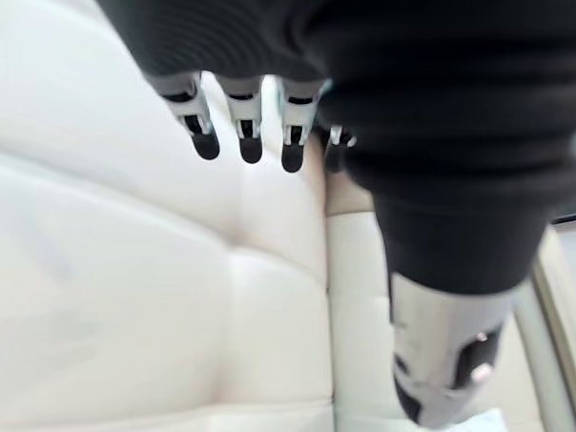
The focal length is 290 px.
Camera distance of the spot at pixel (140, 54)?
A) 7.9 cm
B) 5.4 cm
A)
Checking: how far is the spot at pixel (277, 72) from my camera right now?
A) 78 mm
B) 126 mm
A)
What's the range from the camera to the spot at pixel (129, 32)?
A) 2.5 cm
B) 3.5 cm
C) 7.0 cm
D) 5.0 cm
C)
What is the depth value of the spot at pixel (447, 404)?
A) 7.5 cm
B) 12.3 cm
A)
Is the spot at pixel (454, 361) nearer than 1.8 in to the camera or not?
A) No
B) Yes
A)
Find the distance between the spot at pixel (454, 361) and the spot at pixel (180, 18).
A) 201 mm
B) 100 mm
B)
